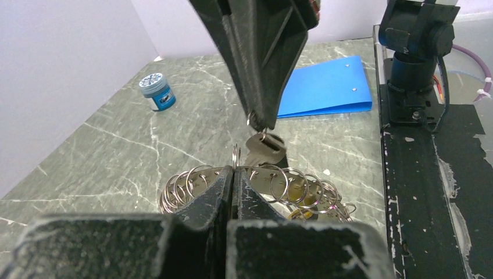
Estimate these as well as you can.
Input: Do you know how wide the small blue jar is in cm? Reply in plain English.
Output: Around 5.9cm, I'd say.
Input: how long the small blue jar is in cm? Reply in plain English.
Output: Roughly 8.6cm at its longest.
Input: Which one's further back, the small blue jar or the blue sheet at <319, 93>? Reply in plain English.
Output: The more distant is the small blue jar.
Input: Determine the distance from the small blue jar at <156, 91> to the blue sheet at <319, 93>. (Unit: cm) Reply in plain English.
Output: Straight line: 36.0cm.
